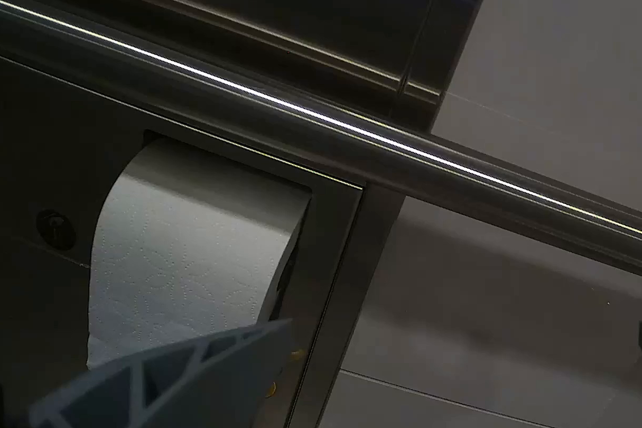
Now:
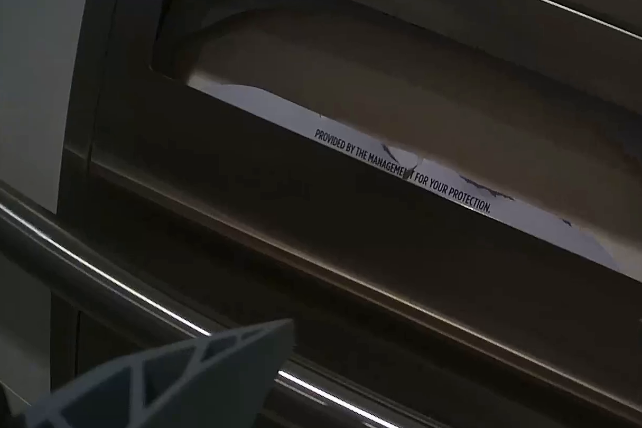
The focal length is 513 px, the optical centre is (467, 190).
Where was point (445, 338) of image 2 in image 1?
[211, 12]
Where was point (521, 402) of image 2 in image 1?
[288, 70]
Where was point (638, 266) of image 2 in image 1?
out of view
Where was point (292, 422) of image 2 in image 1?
[59, 61]
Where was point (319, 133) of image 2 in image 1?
out of view
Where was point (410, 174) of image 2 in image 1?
out of view
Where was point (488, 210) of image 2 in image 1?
out of view
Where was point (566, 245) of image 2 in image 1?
out of view
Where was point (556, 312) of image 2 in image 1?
out of view
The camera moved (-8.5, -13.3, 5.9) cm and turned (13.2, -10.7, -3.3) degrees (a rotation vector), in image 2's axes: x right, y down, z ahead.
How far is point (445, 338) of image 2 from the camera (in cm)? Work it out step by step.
In image 1: (211, 12)
Lens distortion: too large to triangulate
Depth ≈ 30.5 cm
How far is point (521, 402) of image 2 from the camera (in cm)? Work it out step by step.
In image 1: (288, 70)
Lens distortion: small
Corrected for the turn = (288, 70) rotated by (-13.2, 10.7, 3.3) degrees = (397, 186)
Shift in y = 186 - 402 = -216 px
Pixels from centre = 186 - 190 = -4 px
Depth = (focal length × move down - pixels from centre × move ahead) / shift = (513 × (-13.3) - (-4) × 5.9) / (-216) = (-6822.9 - (-23.6)) / (-216) = -6799.3 / (-216) = 31.5 cm
